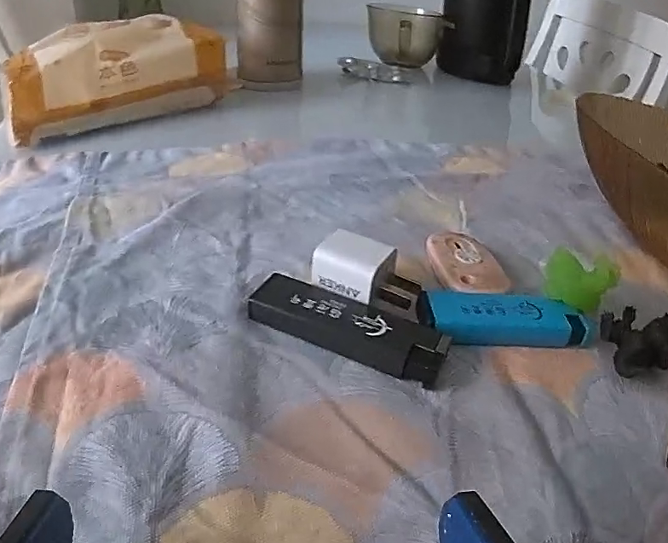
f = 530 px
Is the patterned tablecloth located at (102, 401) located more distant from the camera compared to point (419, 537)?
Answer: Yes.
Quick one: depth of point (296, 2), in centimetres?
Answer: 49.2cm.
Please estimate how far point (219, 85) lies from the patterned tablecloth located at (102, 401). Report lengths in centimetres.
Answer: 35.5cm.
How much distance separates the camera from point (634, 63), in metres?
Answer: 0.747m.
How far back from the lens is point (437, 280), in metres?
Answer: 0.254m.
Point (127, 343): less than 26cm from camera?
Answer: Yes.
